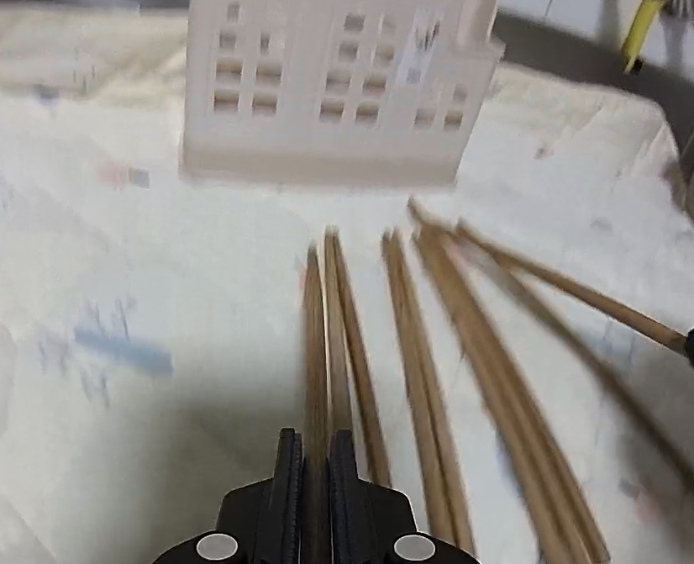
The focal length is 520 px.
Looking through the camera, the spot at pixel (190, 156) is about 0.300 meters away.
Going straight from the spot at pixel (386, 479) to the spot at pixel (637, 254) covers 0.297 meters.
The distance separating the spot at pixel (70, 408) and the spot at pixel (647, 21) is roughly 0.611 meters.
